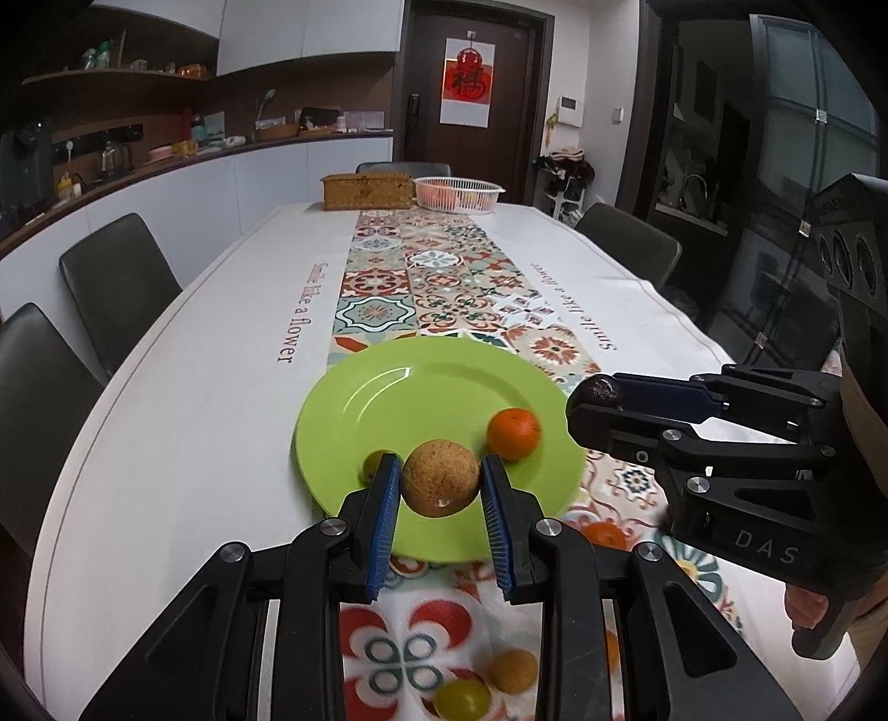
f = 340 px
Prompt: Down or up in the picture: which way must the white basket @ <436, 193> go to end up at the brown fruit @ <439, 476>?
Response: down

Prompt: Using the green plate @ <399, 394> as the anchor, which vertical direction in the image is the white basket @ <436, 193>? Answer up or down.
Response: up

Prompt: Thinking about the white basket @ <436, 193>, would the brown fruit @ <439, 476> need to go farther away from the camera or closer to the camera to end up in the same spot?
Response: farther

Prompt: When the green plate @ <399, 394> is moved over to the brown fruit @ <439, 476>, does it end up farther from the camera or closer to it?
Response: closer

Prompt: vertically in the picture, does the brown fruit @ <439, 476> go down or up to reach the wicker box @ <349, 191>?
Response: up

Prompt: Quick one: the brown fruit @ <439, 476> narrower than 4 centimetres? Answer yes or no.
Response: yes

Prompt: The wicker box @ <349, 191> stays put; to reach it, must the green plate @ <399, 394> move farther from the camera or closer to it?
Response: farther

